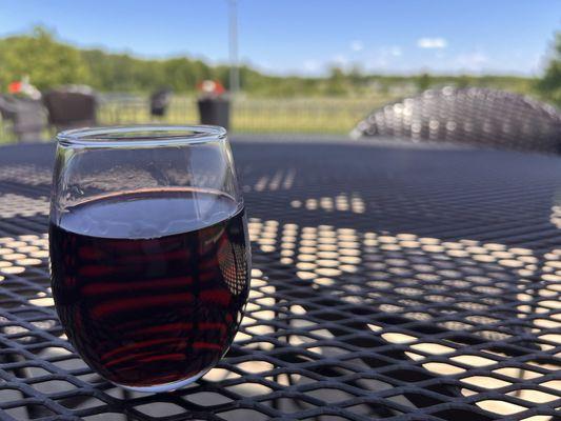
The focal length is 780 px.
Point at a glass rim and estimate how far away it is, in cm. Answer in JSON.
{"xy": [140, 135], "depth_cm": 33.4}
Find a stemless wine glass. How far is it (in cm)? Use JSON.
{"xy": [148, 251], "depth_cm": 29.9}
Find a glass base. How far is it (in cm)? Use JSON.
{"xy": [164, 385], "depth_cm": 32.1}
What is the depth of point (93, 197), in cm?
32.5
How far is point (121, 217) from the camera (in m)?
0.317
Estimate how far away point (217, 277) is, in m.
0.314
